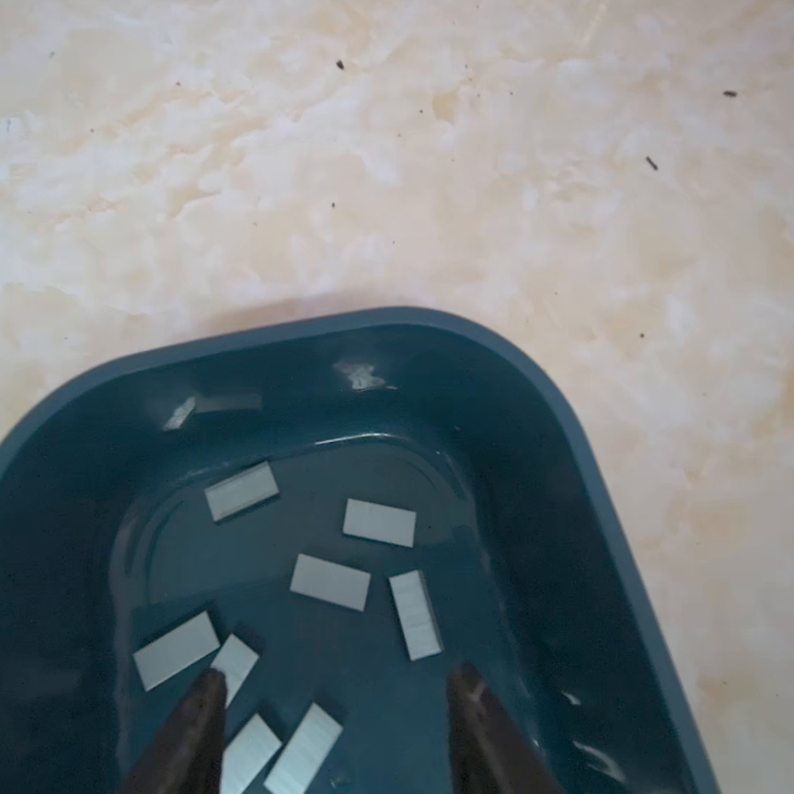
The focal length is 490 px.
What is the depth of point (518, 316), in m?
0.216
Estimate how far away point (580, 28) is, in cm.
27.3
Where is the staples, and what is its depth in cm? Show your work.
Position in the image: (329, 581)
Endpoints: (294, 571), (367, 593)
Size in the image = √((367 − 294)² + (593 − 571)²) = 76 px
Physical size ≈ 2.7 cm
Depth = focal length × physical size ÷ size in the image = 490 × 2.7 ÷ 76 = 17.4 cm
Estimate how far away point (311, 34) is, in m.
0.267
